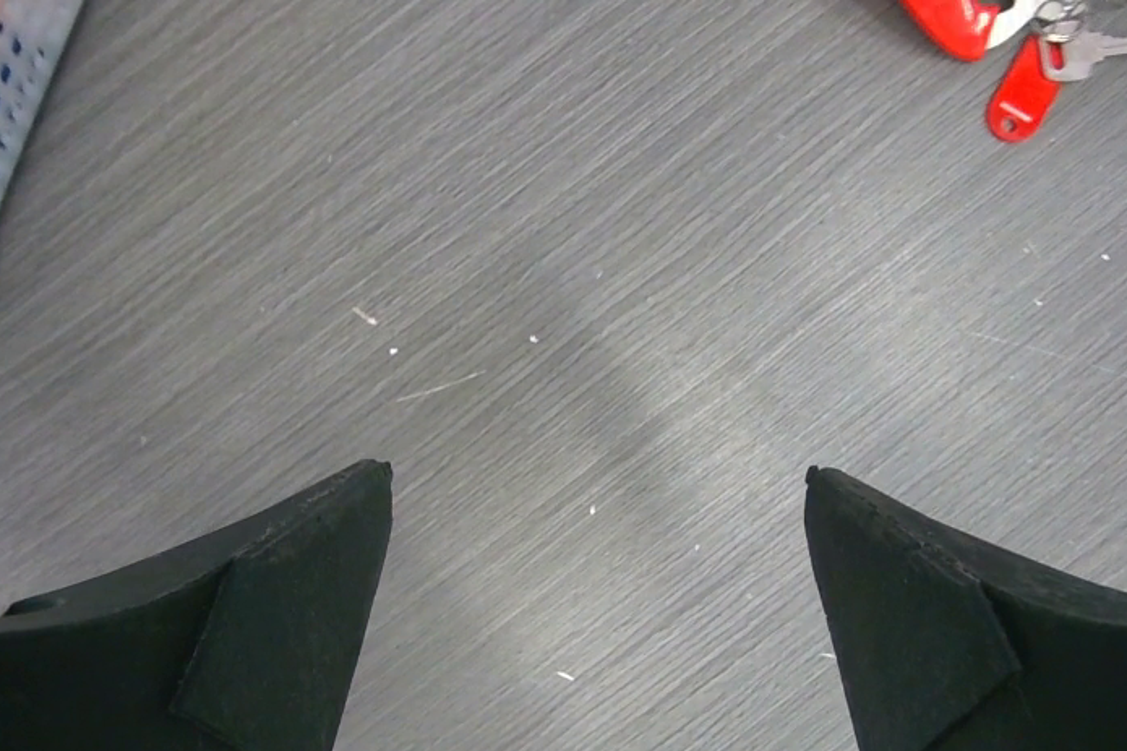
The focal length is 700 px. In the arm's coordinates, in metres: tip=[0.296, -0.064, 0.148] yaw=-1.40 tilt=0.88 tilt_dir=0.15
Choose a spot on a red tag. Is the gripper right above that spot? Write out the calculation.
Red tag: pixel (1025, 96)
Where the gripper would land: (593, 439)
Error right in the image: about 0.177 m
Error up in the image: about 0.140 m
Image right, in the arm's axes = (cos(yaw), sin(yaw)) = (cos(-1.40), sin(-1.40)) = (0.170, -0.985)
Image up, in the arm's axes = (-sin(yaw), cos(yaw)) = (0.985, 0.170)
Move = error right * image right + error up * image up = 0.177 * (0.170, -0.985) + 0.140 * (0.985, 0.170) = (0.168, -0.151) m
Goal = tip + move = (0.296, -0.064) + (0.168, -0.151) = (0.464, -0.215) m
Length of the move = sqrt(0.168^2 + (-0.151)^2) = 0.226 m
Lined up (within 0.02 m)? 0.226 >= 0.02, so no
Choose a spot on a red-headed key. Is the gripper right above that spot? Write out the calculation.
Red-headed key: pixel (964, 33)
Where the gripper would land: (593, 439)
Error right in the image: about 0.146 m
Error up in the image: about 0.160 m
Image right, in the arm's axes = (cos(yaw), sin(yaw)) = (cos(-1.40), sin(-1.40)) = (0.170, -0.985)
Image up, in the arm's axes = (-sin(yaw), cos(yaw)) = (0.985, 0.170)
Move = error right * image right + error up * image up = 0.146 * (0.170, -0.985) + 0.160 * (0.985, 0.170) = (0.182, -0.117) m
Goal = tip + move = (0.296, -0.064) + (0.182, -0.117) = (0.478, -0.181) m
Length of the move = sqrt(0.182^2 + (-0.117)^2) = 0.216 m
Lined up (within 0.02 m)? 0.216 >= 0.02, so no
